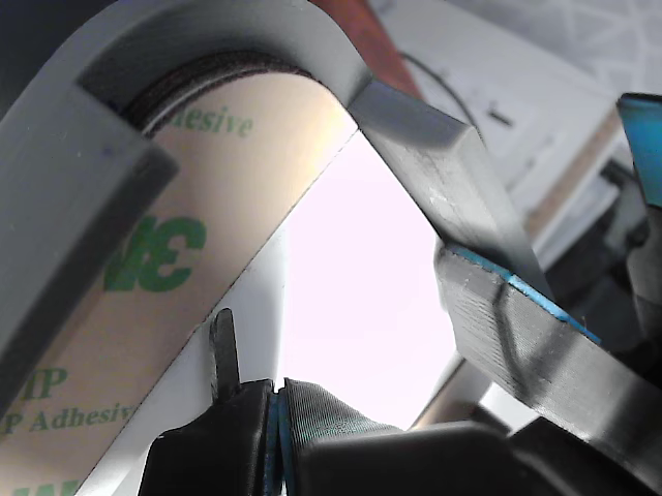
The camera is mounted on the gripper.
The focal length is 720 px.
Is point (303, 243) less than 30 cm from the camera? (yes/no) Yes
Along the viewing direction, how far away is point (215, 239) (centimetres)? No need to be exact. Point (215, 239) sits about 10 cm away.
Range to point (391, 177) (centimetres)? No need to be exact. 13 cm, roughly.
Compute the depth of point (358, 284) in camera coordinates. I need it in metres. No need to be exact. Close to 0.14 m.
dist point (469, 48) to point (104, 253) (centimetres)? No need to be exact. I get 176 cm.
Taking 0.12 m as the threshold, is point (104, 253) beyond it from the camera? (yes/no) No
